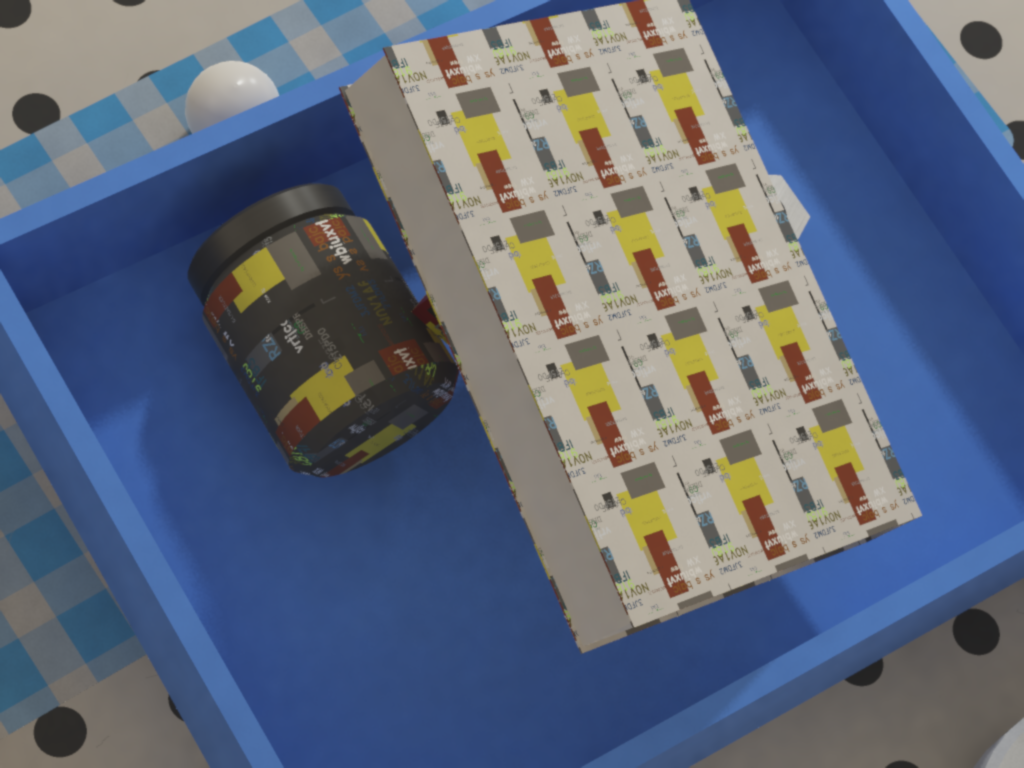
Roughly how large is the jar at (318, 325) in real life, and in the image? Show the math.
Actual span ≈ 11.4 cm
Endpoints: (247, 207), (393, 449)
Span in the image = √((393 - 247)² + (449 - 207)²) = 283 px
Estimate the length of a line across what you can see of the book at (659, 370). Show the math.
Actual span ≈ 23.0 cm
Endpoints: (511, 24), (752, 586)
Span in the image = √((752 - 511)² + (586 - 24)²) = 611 px
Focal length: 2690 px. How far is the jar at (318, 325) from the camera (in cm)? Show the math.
Depth = focal length · actual span / span in the image = 2690 · 11.4 / 283 = 108.4 cm
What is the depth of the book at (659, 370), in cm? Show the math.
Depth = focal length · actual span / span in the image = 2690 · 23.0 / 611 = 101.3 cm
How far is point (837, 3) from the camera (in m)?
1.159
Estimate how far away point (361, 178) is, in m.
1.134
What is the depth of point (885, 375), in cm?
113.6
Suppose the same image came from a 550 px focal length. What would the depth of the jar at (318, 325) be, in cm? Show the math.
Depth = focal length · actual span / span in the image = 550 · 11.4 / 283 = 22.2 cm
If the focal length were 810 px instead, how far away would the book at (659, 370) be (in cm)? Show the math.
Depth = focal length · actual span / span in the image = 810 · 23.0 / 611 = 30.5 cm
